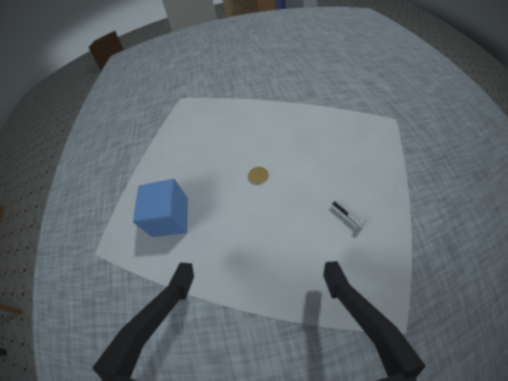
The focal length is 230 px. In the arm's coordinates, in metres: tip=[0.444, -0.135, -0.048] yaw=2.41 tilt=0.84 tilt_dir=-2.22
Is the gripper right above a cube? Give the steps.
Cube: pixel (161, 208)
Where the gripper would land if it went straight down: (262, 278)
Error right in the picture ≈ -0.084 m
Error up in the picture ≈ 0.051 m
Picture right, in the arm's axes = (cos(yaw), sin(yaw)) = (cos(2.41), sin(2.41)) = (-0.744, 0.668)
Picture up, in the arm's axes = (-sin(yaw), cos(yaw)) = (-0.668, -0.744)
Move = error right × picture right + error up × picture up = -0.084 × (-0.744, 0.668) + 0.051 × (-0.668, -0.744) = (0.028, -0.094) m
Target = tip + move = (0.444, -0.135) + (0.028, -0.094) = (0.472, -0.229) m
Length of the move = √(0.028² + (-0.094)²) = 0.098 m
Lined up (within 0.02 m)? 0.098 ≥ 0.02, so no
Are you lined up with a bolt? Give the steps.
Bolt: pixel (349, 216)
Where the gripper would land if it went straight down: (262, 278)
Error right in the picture ≈ 0.083 m
Error up in the picture ≈ 0.050 m
Picture right, in the arm's axes = (cos(yaw), sin(yaw)) = (cos(2.41), sin(2.41)) = (-0.744, 0.668)
Picture up, in the arm's axes = (-sin(yaw), cos(yaw)) = (-0.668, -0.744)
Move = error right × picture right + error up × picture up = 0.083 × (-0.744, 0.668) + 0.050 × (-0.668, -0.744) = (-0.095, 0.018) m
Target = tip + move = (0.444, -0.135) + (-0.095, 0.018) = (0.349, -0.117) m
Length of the move = √((-0.095)² + 0.018²) = 0.097 m
Lined up (within 0.02 m)? 0.097 ≥ 0.02, so no
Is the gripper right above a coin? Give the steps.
Coin: pixel (258, 175)
Where the gripper would land if it went straight down: (262, 278)
Error right in the picture ≈ -0.002 m
Error up in the picture ≈ 0.107 m
Picture right, in the arm's axes = (cos(yaw), sin(yaw)) = (cos(2.41), sin(2.41)) = (-0.744, 0.668)
Picture up, in the arm's axes = (-sin(yaw), cos(yaw)) = (-0.668, -0.744)
Move = error right × picture right + error up × picture up = -0.002 × (-0.744, 0.668) + 0.107 × (-0.668, -0.744) = (-0.070, -0.081) m
Target = tip + move = (0.444, -0.135) + (-0.070, -0.081) = (0.374, -0.216) m
Length of the move = √((-0.070)² + (-0.081)²) = 0.107 m
Lined up (within 0.02 m)? 0.107 ≥ 0.02, so no
